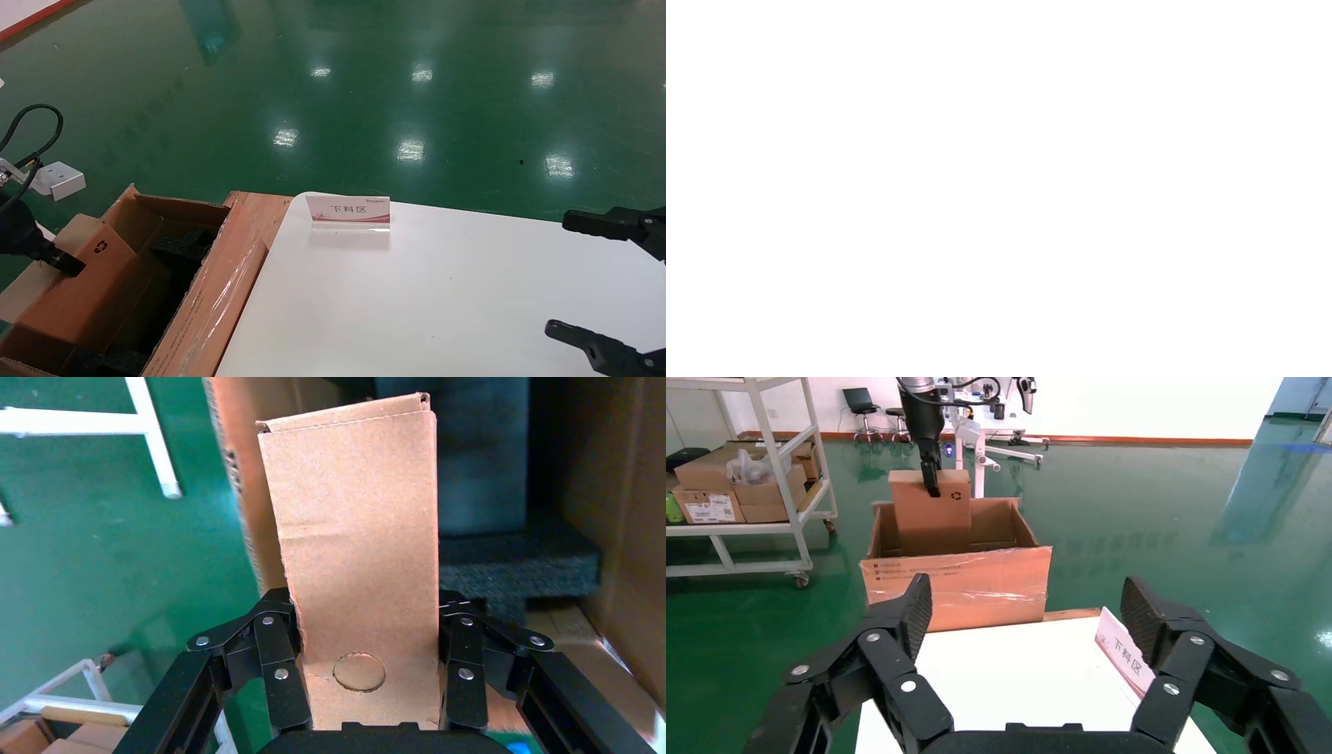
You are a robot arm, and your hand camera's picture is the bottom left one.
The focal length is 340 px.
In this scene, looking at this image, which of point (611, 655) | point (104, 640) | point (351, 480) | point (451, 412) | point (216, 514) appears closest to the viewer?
point (351, 480)

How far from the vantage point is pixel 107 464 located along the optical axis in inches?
43.30

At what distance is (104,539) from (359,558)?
143.2 cm

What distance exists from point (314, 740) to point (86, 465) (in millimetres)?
1392

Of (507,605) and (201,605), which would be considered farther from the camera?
(201,605)

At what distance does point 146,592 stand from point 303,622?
139.4cm

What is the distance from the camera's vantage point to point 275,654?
10.7 cm

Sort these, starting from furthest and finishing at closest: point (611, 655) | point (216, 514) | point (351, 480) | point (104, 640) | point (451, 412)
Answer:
point (104, 640) → point (216, 514) → point (451, 412) → point (611, 655) → point (351, 480)

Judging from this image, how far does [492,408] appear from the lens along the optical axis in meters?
0.40

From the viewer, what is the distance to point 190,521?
1097mm

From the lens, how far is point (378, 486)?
0.11 m

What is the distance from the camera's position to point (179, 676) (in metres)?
0.10

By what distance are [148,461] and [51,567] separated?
31.67 inches

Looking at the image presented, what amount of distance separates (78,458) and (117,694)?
3.671ft

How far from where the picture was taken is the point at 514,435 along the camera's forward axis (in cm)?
40.4

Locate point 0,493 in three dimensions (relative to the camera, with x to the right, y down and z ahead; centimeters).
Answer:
(-129.4, -29.5, 131.8)

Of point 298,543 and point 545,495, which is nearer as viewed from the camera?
point 298,543

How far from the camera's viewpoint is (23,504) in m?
1.31

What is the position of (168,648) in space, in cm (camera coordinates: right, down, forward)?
(-70.5, 34.1, 145.7)

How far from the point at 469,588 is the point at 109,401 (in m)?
1.07

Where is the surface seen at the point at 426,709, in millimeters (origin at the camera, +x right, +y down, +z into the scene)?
(38, 58, 142)

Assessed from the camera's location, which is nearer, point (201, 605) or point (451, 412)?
point (451, 412)

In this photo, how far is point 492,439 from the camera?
1.346ft
